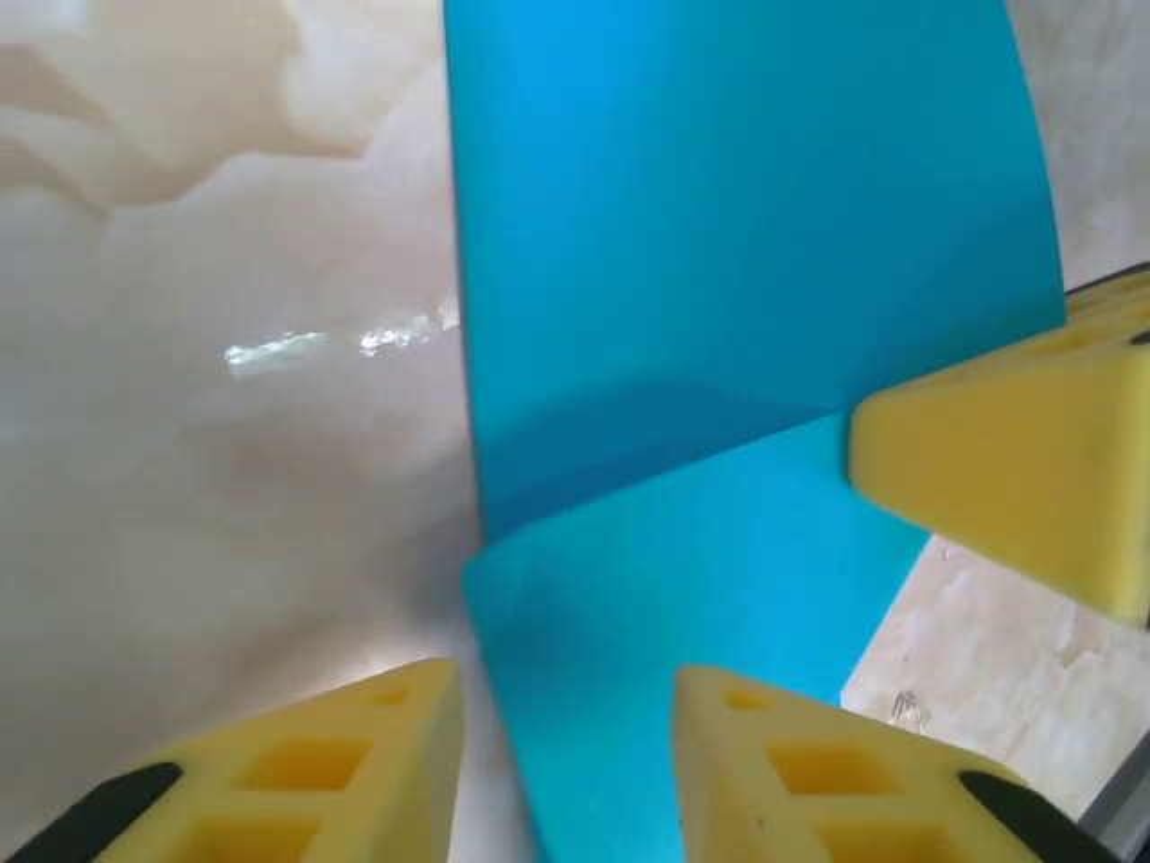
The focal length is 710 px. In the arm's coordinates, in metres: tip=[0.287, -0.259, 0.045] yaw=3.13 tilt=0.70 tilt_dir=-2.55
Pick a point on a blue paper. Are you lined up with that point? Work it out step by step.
Blue paper: pixel (744, 561)
Where the gripper would land if lowered straight down: (467, 631)
Offset right in the picture: about 0.054 m
Offset up in the picture: about 0.007 m
Picture right, in the arm's axes = (cos(yaw), sin(yaw)) = (cos(3.13), sin(3.13)) = (-1.000, 0.012)
Picture up, in the arm's axes = (-sin(yaw), cos(yaw)) = (-0.012, -1.000)
Move = offset right * picture right + offset up * picture up = 0.054 * (-1.000, 0.012) + 0.007 * (-0.012, -1.000) = (-0.054, -0.006) m
New position = tip + move = (0.287, -0.259) + (-0.054, -0.006) = (0.233, -0.265) m
Distance to move = sqrt((-0.054)^2 + (-0.006)^2) = 0.054 m
Lined up (within 0.02 m)? 0.054 >= 0.02, so no
